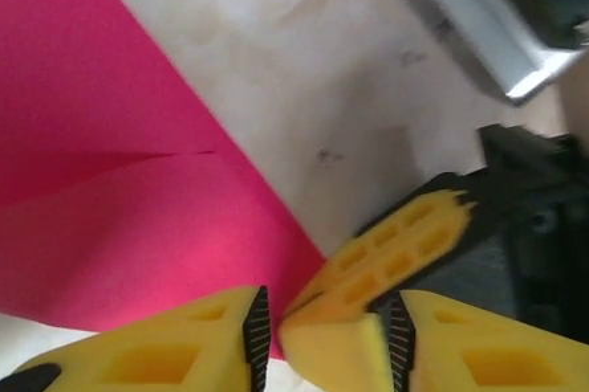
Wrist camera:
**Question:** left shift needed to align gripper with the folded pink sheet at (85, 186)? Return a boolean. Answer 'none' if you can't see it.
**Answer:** True

